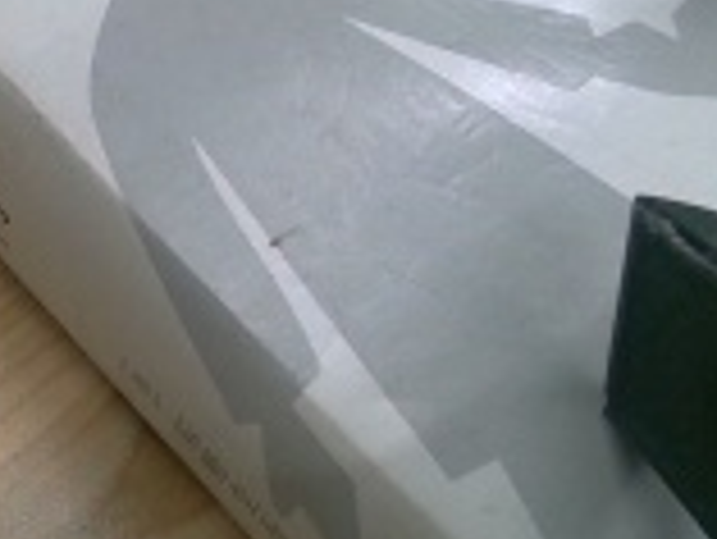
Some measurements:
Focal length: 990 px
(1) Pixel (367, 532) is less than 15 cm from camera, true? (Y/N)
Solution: Y
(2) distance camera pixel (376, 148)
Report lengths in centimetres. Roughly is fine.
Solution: 11
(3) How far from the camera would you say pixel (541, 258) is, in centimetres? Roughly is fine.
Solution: 11
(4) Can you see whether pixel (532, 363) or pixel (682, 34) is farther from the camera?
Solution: pixel (682, 34)
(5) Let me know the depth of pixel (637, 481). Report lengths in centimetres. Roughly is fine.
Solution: 10
